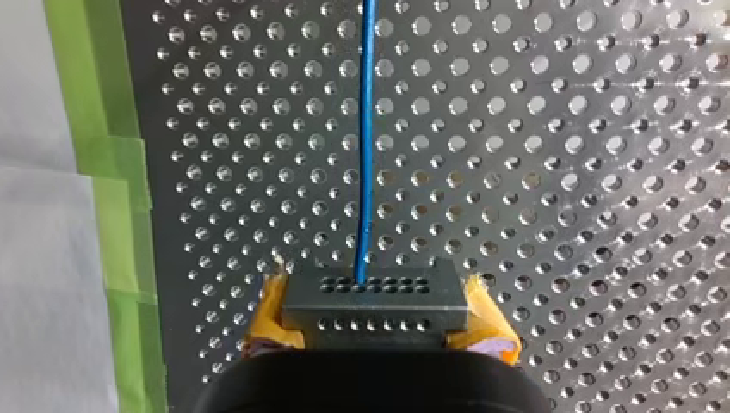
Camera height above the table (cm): 28.6
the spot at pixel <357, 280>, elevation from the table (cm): 17.9
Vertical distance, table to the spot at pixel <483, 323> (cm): 18.1
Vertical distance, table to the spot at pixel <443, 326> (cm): 18.4
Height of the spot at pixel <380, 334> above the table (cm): 18.7
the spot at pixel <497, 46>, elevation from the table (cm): 0.0
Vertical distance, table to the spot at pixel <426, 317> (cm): 18.5
